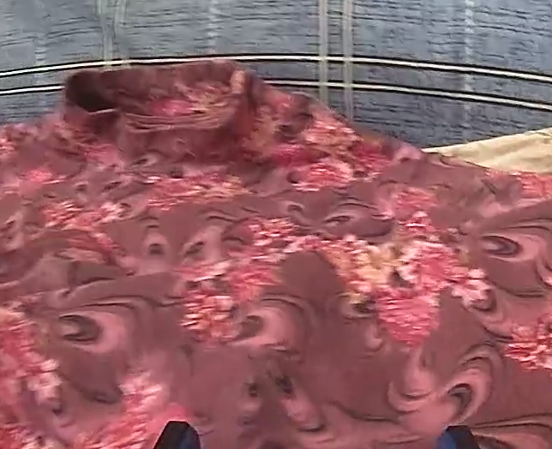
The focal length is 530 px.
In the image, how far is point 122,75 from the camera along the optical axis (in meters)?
0.341

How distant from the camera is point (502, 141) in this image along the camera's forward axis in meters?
0.282

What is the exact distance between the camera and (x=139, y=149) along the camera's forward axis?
0.332 metres

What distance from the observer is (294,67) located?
318 mm

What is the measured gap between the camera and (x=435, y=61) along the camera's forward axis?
0.936 feet

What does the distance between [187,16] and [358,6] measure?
0.115m

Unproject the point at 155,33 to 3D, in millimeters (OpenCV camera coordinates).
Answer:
(-84, -133, 342)

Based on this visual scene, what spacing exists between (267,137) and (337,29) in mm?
79

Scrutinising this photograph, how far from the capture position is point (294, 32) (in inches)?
12.26

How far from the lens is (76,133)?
13.26 inches

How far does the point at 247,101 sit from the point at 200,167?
4.9cm

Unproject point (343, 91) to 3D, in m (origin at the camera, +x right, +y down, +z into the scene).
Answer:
(0.040, -0.082, 0.312)

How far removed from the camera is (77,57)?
367mm

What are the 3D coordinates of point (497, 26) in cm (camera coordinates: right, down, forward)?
(12.2, -11.6, 26.5)

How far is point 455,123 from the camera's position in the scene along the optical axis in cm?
29.2
